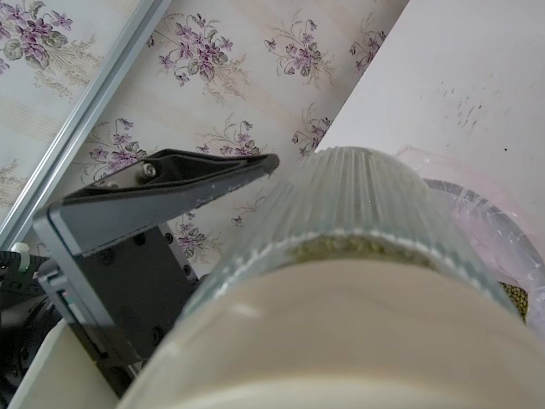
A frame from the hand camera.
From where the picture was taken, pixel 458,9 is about 61.1 centimetres away.
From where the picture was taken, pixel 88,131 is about 61.5 centimetres away.
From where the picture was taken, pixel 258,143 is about 79.0 centimetres away.
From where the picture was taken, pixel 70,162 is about 63.0 centimetres away.
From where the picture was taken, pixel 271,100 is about 75.2 centimetres away.
